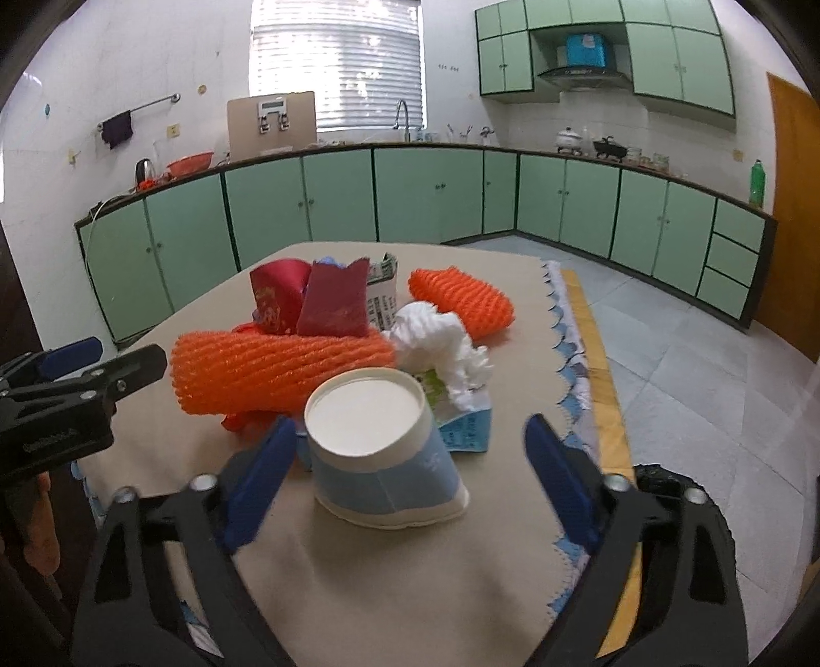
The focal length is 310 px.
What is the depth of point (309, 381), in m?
0.152
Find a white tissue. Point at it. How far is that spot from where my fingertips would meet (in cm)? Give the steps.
Where the fingertips would meet: pixel (414, 422), depth ≈ 12.9 cm
White tissue: pixel (428, 339), depth ≈ 16.0 cm
Ahead = object depth - fingertip depth = 16.0 - 12.9 = 3.1 cm
Right of the fingertips ≈ 0.7 cm
Down from the fingertips ≈ -3.5 cm
Distance = sqrt(ahead^2 + right^2 + down^2) = sqrt(3.1^2 + 0.7^2 + (-3.5)^2) = 4.7 cm
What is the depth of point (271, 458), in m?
0.087
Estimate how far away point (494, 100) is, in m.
2.382
